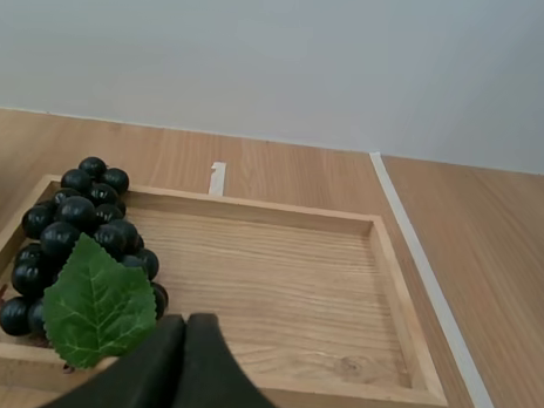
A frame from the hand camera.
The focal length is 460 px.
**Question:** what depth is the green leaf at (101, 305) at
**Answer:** about 21.3 centimeters

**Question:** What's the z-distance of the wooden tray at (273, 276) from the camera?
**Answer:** about 30.8 centimeters

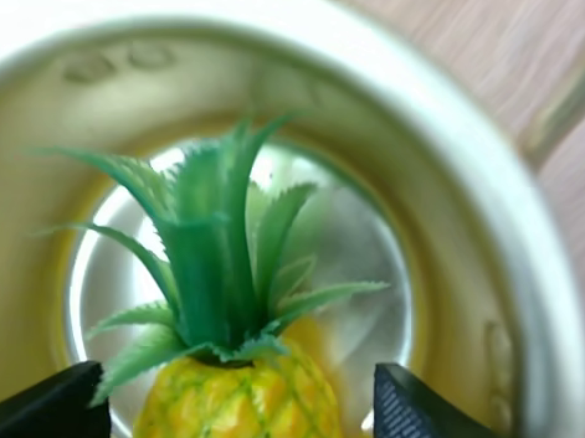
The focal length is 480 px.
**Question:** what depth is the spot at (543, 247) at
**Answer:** about 8.2 centimeters

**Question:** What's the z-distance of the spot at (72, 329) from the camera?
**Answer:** about 17.5 centimeters

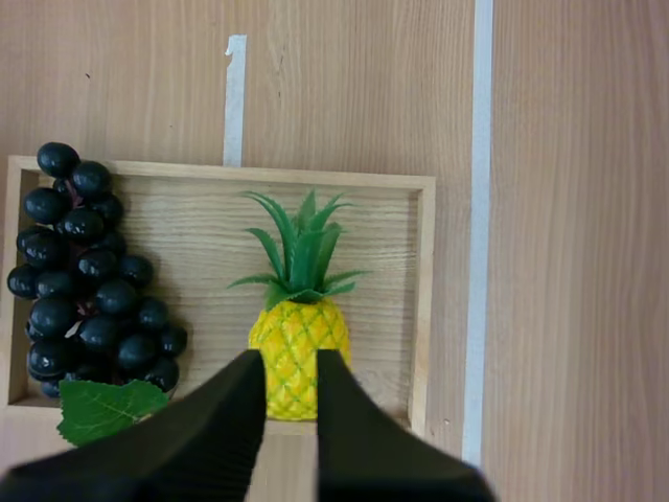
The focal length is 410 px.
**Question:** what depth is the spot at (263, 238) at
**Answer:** about 21.2 centimeters

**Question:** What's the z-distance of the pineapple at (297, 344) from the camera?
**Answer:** about 20.4 centimeters

